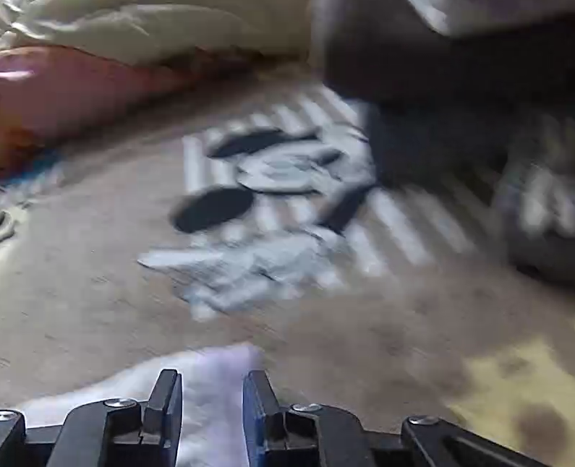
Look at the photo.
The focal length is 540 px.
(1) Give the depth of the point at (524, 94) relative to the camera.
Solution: 28.5 cm
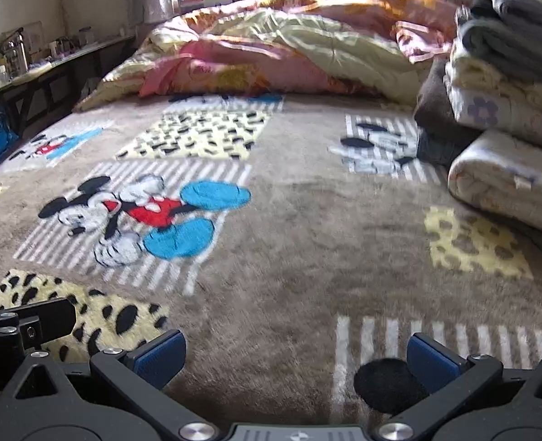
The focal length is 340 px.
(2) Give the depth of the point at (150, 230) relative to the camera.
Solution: 44.3 cm
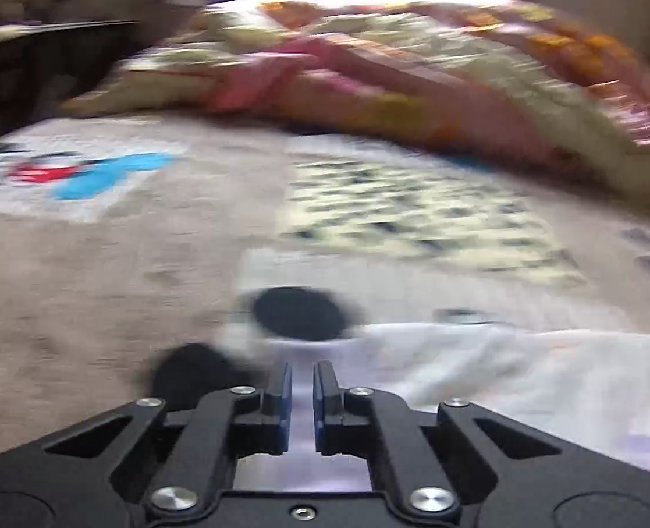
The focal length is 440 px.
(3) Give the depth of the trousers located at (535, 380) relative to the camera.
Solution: 21.8 cm
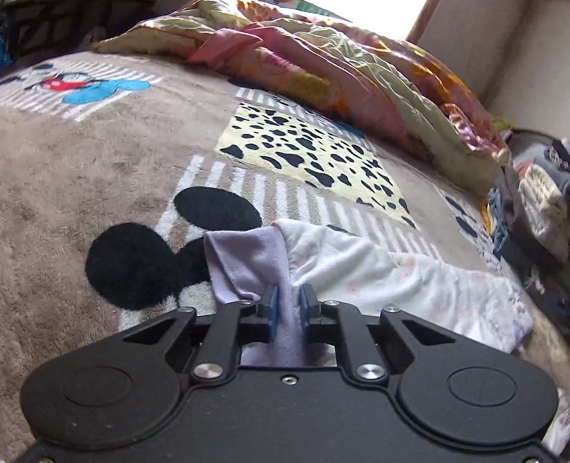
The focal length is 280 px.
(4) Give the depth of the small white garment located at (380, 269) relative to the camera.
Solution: 20.7 cm
